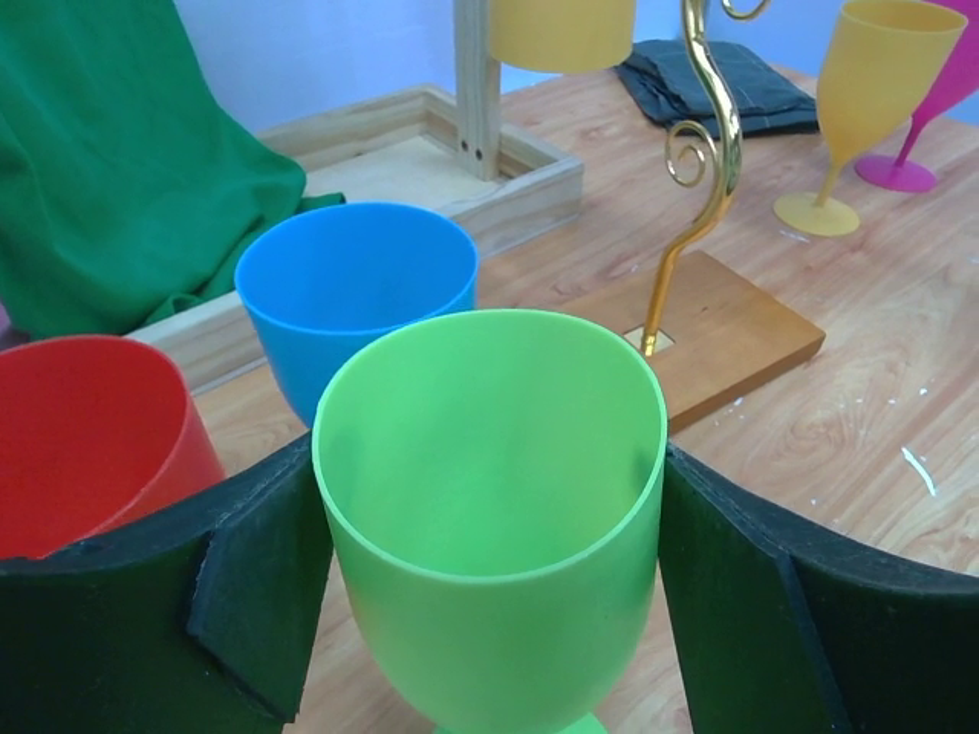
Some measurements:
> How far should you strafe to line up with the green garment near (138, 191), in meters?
Roughly 0.24 m left for the green garment near (138, 191).
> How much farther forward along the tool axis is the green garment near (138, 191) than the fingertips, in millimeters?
About 254 mm, forward only.
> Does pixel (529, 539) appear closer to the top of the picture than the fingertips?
No.
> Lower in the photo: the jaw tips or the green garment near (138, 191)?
In the photo, the jaw tips appear lower than the green garment near (138, 191).
